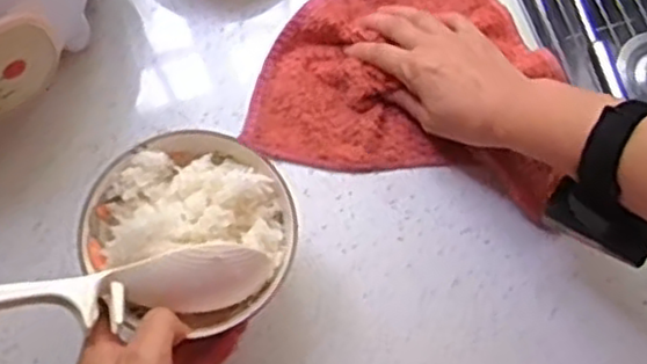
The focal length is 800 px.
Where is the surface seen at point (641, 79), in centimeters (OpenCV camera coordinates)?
(28.4, -9.1, 69.6)

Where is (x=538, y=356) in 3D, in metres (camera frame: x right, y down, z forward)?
(0.151, 0.121, 0.571)

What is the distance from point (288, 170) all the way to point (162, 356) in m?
0.199

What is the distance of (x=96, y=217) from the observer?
1.670ft

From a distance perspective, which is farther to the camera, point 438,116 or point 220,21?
point 220,21

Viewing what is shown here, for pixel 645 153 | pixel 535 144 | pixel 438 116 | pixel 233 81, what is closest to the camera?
pixel 645 153

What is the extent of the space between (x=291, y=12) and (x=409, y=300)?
0.771 feet

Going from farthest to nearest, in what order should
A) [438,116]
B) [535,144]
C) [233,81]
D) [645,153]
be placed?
[233,81] → [438,116] → [535,144] → [645,153]

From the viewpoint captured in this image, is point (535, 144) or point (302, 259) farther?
point (302, 259)

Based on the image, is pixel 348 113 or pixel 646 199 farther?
pixel 348 113

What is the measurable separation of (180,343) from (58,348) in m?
0.142

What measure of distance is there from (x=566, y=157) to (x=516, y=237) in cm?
11.6

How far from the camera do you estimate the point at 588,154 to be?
0.478m

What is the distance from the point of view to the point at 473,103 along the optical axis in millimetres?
539

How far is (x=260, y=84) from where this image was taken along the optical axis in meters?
0.614

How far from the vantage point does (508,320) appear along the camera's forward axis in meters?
0.577

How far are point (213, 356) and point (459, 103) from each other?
0.748 ft

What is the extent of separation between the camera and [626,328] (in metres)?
0.571

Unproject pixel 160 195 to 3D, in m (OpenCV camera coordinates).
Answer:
(-0.100, 0.007, 0.502)

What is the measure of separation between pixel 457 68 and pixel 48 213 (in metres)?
0.311

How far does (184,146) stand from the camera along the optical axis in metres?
0.513

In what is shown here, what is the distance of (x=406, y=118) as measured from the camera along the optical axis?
0.606 metres

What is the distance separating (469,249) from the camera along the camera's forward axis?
1.940 feet
